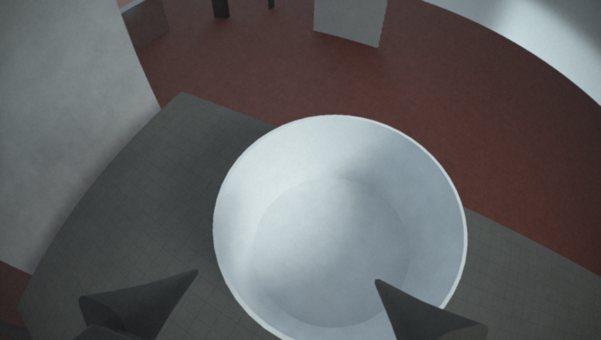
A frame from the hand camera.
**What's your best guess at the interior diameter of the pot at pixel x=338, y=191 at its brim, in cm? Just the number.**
21.1

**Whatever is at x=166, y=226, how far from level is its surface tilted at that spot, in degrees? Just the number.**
0

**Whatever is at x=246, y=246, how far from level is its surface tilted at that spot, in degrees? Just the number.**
75

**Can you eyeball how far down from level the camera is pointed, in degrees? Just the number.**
56

